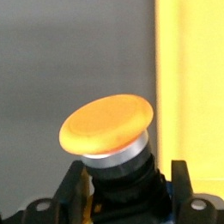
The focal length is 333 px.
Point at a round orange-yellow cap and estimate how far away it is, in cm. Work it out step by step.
Location: (107, 124)
Opposite edges: (59, 141), (153, 110)
Apparent size = sqrt((153 - 59)^2 + (141 - 110)^2) = 99 px
Real size: about 4.1 cm
Depth = focal length * real size / apparent size = 333 * 4.1 / 99 = 13.8 cm
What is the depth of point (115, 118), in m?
0.14
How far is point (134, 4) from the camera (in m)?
0.41
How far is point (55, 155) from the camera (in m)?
0.49
